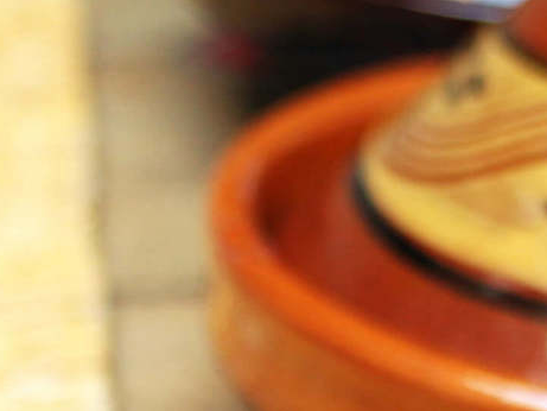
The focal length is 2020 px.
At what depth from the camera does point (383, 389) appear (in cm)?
50

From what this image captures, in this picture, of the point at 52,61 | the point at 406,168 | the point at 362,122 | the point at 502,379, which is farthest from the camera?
the point at 52,61

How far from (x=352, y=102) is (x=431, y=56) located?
2.9 inches

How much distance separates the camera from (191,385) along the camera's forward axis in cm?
66

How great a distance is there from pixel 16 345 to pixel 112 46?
14.0 inches

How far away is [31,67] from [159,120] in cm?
6

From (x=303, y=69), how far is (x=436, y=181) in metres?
0.34

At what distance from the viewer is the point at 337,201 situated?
0.62 meters

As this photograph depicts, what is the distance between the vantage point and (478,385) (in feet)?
1.59

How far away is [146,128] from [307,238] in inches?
10.6

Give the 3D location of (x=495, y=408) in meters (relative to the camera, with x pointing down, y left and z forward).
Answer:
(0.05, -0.05, 0.48)

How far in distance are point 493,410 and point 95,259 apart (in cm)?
24

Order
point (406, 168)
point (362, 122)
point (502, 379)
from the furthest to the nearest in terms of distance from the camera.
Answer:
point (362, 122), point (406, 168), point (502, 379)

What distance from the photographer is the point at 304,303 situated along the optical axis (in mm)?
518

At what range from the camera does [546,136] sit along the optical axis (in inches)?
21.6

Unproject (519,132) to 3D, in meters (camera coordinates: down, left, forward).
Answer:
(-0.02, -0.07, 0.55)

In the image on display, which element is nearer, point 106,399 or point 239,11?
point 106,399

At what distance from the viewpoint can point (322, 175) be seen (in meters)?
0.67

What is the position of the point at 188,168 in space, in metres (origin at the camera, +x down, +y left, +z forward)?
(-0.02, 0.03, 0.84)

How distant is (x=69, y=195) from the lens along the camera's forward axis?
75 centimetres

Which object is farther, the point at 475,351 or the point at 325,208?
the point at 325,208

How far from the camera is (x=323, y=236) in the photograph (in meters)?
0.61

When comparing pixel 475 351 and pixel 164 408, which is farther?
pixel 164 408
